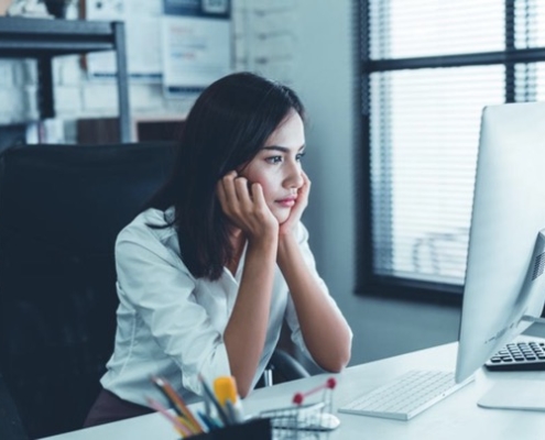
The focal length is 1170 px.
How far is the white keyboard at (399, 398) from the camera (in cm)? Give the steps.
Edge pixels: (339, 410), (474, 377)
Physical size parallel to the image plane ~ 17.8 cm
Size in pixels = sqrt((474 - 339)**2 + (410 - 377)**2) = 139 px
Depth = focal length * physical size / size in pixels = 1170 * 17.8 / 139 = 149.8 cm
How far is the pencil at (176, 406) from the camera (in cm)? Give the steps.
Edge pixels: (155, 376), (199, 433)
Physical size parallel to the image plane ~ 6.4 cm
Size in pixels = sqrt((199 - 155)**2 + (433 - 376)**2) = 72 px
Depth = focal length * physical size / size in pixels = 1170 * 6.4 / 72 = 104.0 cm
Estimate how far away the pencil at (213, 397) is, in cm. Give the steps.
Edge pixels: (198, 376), (228, 425)
Physical size parallel to the image plane ~ 5.1 cm
Size in pixels = sqrt((228 - 198)**2 + (425 - 376)**2) = 57 px
Depth = focal length * physical size / size in pixels = 1170 * 5.1 / 57 = 104.7 cm
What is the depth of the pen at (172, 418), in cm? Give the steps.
Edge pixels: (149, 398), (189, 436)
Physical size parallel to the image plane ~ 4.9 cm
Size in pixels = sqrt((189 - 149)**2 + (436 - 398)**2) = 55 px
Depth = focal length * physical size / size in pixels = 1170 * 4.9 / 55 = 104.2 cm
